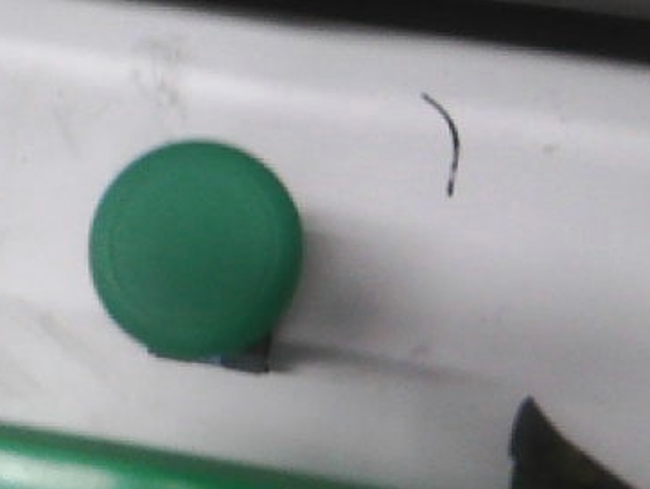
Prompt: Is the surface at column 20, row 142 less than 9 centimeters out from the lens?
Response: Nope

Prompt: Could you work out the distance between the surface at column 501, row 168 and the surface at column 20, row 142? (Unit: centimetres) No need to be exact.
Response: 13

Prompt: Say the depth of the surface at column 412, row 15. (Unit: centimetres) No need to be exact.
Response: 24

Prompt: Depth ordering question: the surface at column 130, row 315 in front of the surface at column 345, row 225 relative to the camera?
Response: Yep

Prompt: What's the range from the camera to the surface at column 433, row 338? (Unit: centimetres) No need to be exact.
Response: 22

